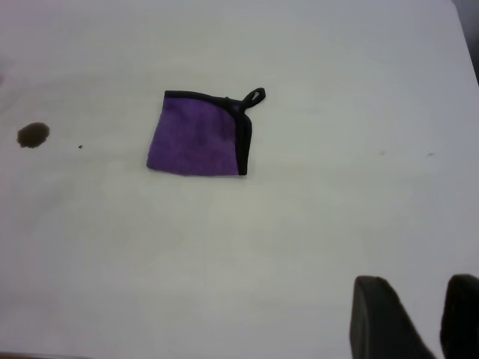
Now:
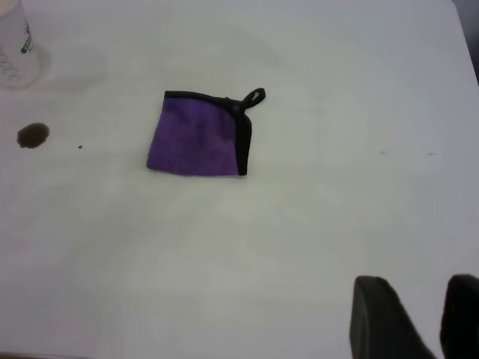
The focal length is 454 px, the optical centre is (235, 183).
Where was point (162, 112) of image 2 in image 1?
[163, 112]
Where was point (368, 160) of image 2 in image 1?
[368, 160]
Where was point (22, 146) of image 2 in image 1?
[22, 145]
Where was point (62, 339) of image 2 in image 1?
[62, 339]
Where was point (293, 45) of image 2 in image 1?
[293, 45]
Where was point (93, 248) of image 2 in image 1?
[94, 248]
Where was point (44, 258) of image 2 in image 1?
[44, 258]
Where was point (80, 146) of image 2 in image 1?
[80, 146]
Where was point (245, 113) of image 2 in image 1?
[245, 113]
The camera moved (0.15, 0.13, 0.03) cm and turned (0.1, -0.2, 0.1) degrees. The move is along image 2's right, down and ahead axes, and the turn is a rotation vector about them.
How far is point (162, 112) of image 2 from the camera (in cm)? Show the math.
In image 1: (163, 112)
Lens distortion: small
Without the rotation = (163, 112) rotated by (-0.1, 0.2, -0.1) degrees = (165, 113)
Disparity in x = 165 - 162 = 3 px, too small to triangulate
Depth by eye ≈ 57.4 cm
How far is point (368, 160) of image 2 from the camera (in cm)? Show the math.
In image 1: (368, 160)
Lens distortion: small
Without the rotation = (368, 160) rotated by (-0.1, 0.2, -0.1) degrees = (370, 161)
Disparity in x = 370 - 368 = 2 px, too small to triangulate
Depth by eye ≈ 55.2 cm
